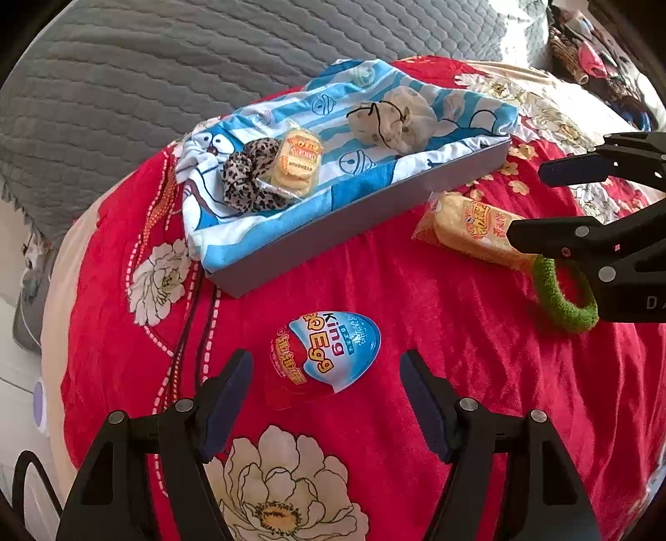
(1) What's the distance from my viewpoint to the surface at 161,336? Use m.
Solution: 0.180
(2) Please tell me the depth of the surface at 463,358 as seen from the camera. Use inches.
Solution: 5.6
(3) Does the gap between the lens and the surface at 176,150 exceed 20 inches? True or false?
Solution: false
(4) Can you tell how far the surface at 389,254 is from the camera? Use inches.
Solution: 7.4
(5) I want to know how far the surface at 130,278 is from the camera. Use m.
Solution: 0.213
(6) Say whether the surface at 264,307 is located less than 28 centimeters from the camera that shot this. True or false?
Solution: true
